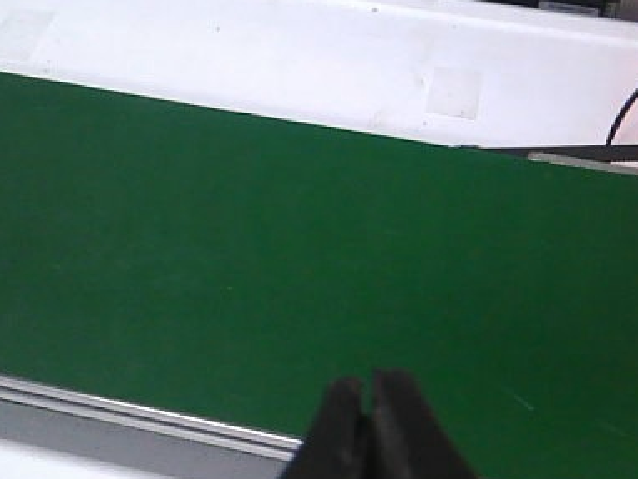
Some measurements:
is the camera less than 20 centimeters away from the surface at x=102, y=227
No
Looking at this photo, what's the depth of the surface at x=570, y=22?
Around 0.519 meters
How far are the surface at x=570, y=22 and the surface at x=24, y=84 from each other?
Around 0.331 meters
